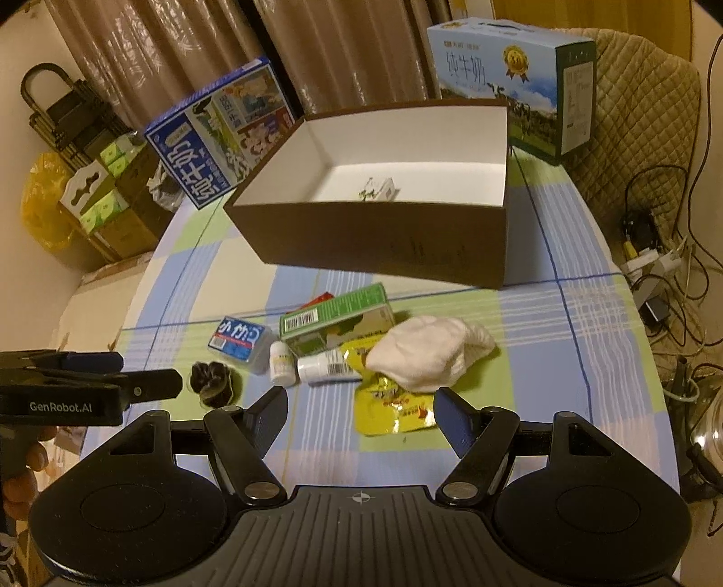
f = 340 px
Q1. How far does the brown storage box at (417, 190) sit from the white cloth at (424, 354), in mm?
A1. Just about 300 mm.

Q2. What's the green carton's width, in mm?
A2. Maybe 47 mm.

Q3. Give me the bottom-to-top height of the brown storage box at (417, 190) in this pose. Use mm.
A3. Its top is 117 mm up.

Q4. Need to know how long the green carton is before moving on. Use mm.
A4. It measures roughly 113 mm.

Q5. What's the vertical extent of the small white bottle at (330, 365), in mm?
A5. It's 25 mm tall.

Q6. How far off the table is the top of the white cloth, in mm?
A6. Its top is 59 mm up.

